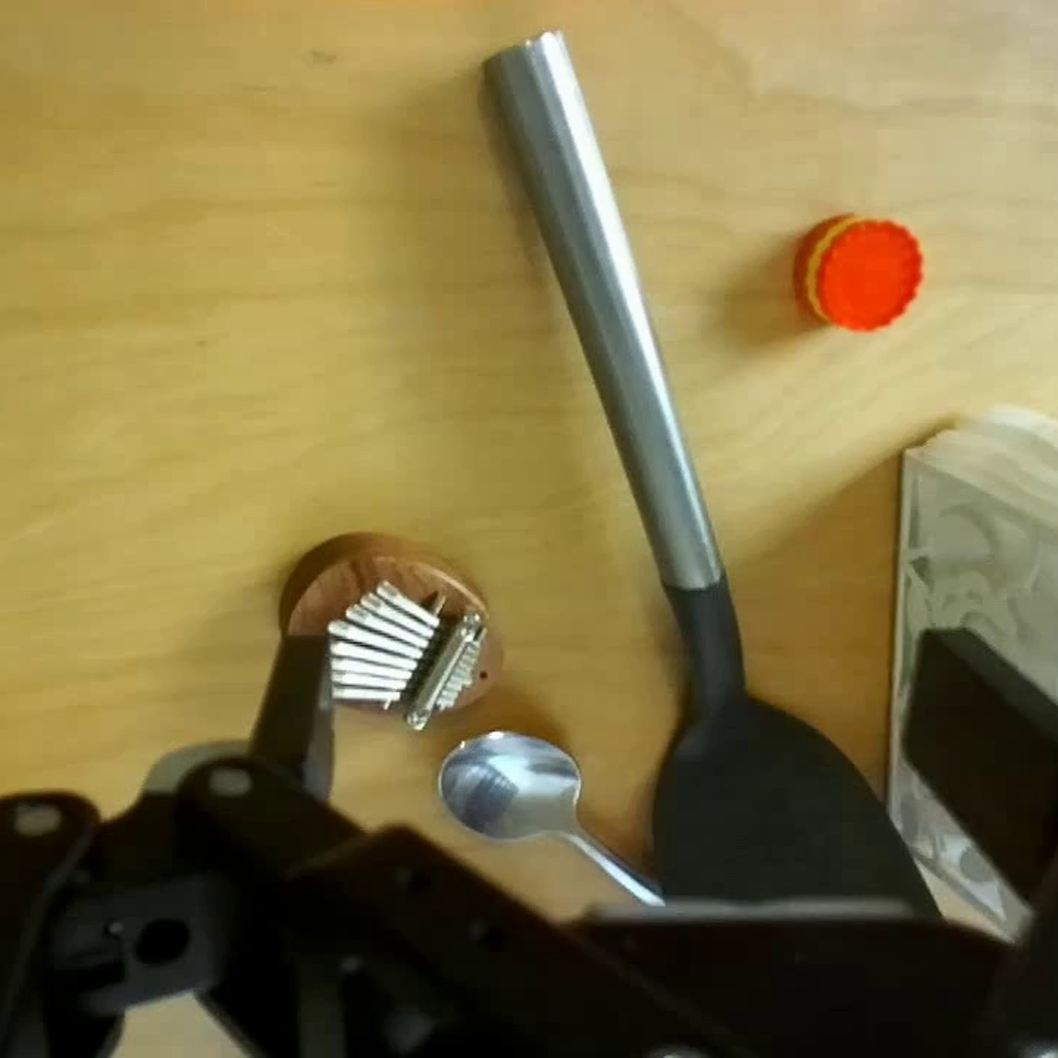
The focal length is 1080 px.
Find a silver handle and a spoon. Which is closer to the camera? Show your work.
Silver handle: pixel (532, 71), depth ≈ 27.6 cm
Spoon: pixel (507, 773), depth ≈ 34.9 cm
Comparison: 27.6 < 34.9
Answer: silver handle
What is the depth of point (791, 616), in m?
0.369
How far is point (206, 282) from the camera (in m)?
0.292
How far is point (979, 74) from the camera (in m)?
0.311
